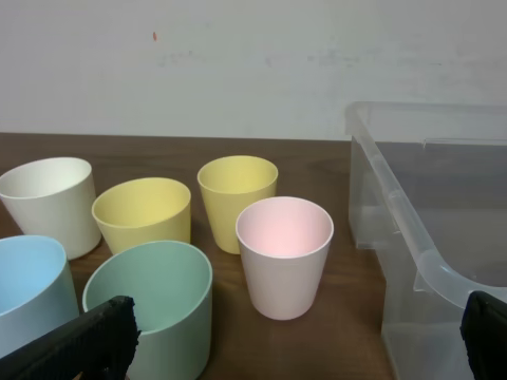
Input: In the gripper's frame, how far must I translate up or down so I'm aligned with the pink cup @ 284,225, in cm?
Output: 9.0 cm down
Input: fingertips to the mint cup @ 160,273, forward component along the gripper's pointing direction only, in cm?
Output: about 12.9 cm
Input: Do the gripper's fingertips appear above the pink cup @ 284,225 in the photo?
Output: no
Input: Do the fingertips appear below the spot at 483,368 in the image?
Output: no
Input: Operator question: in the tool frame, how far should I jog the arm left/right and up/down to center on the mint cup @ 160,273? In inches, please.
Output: 3.8 in to the left, 3.7 in down
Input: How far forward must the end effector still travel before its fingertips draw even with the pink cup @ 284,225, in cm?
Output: about 19.0 cm
